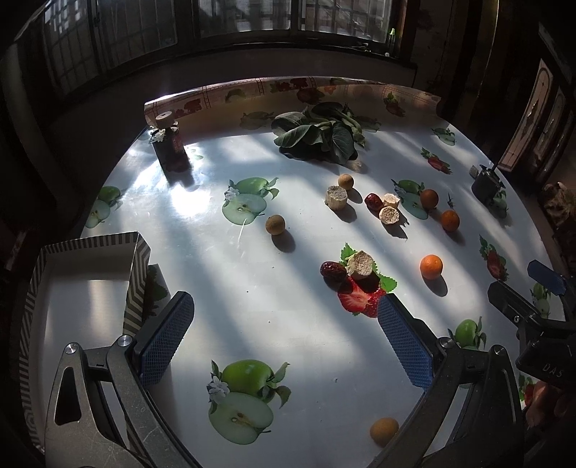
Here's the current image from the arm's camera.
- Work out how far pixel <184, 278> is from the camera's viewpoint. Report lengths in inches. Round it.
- 9 in
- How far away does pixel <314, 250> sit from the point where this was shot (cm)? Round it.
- 26 cm
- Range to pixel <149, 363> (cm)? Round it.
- 6 cm
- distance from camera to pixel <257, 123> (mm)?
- 444 mm
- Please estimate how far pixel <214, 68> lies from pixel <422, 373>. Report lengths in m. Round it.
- 1.36 m
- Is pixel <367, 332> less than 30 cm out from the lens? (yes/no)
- Yes
